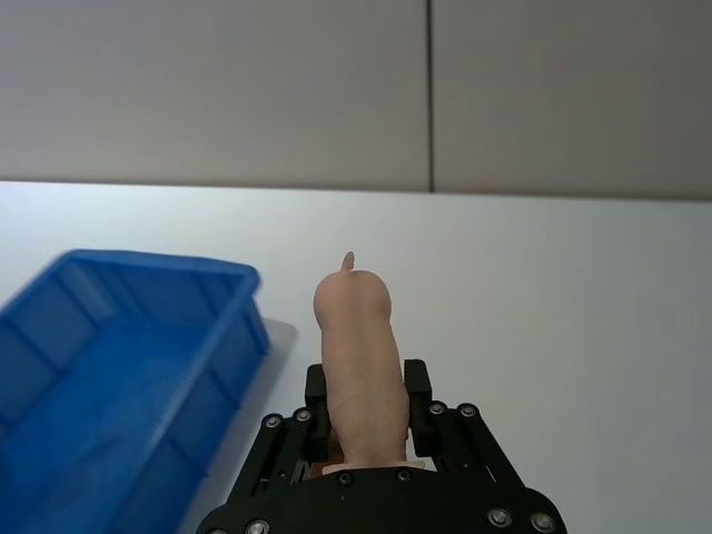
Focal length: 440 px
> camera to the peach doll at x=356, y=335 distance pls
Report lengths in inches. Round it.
6 inches
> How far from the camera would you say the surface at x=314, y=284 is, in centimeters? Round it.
39 centimeters
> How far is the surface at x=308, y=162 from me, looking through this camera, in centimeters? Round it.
49 centimeters
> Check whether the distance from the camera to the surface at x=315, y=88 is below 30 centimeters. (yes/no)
no
